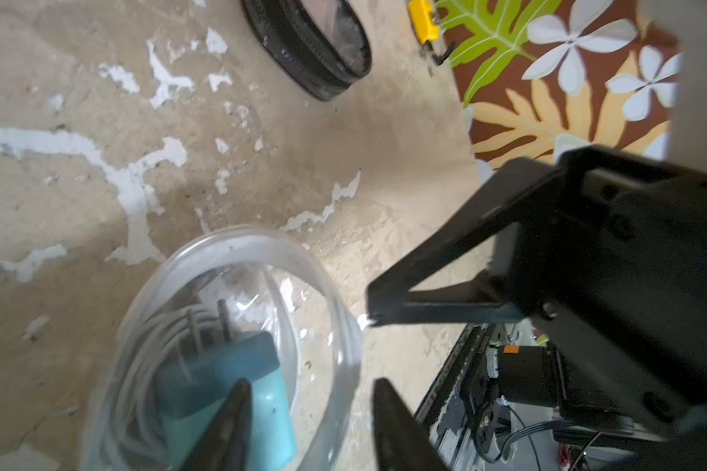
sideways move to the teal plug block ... left by 4.1 centimetres
